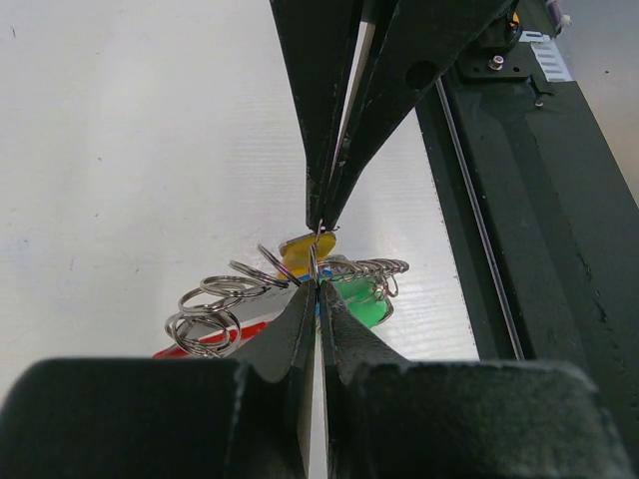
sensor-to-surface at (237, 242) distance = 0.277 meters
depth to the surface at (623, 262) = 0.295 meters
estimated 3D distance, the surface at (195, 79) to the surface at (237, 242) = 0.160 meters
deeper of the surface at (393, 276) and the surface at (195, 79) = The surface at (195, 79)
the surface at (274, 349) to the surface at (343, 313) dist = 0.031 meters
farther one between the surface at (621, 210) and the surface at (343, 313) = The surface at (621, 210)
